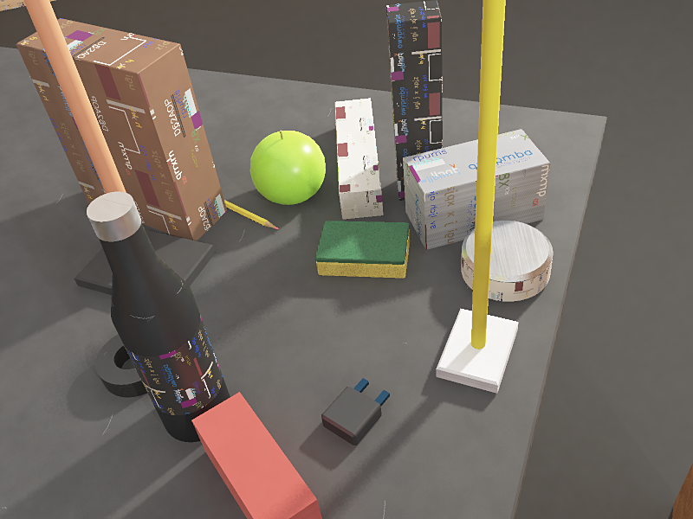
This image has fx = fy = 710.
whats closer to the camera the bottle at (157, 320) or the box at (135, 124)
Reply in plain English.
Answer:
It looks like the bottle is nearer.
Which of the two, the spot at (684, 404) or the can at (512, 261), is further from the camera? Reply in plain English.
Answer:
The spot at (684, 404) sits farther back.
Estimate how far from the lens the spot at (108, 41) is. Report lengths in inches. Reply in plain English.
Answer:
Roughly 26.9 inches from the viewpoint.
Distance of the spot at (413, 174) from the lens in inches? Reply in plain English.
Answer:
I'd estimate 27.6 inches.
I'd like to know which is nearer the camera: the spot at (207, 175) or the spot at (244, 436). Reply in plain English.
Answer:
That's the spot at (244, 436).
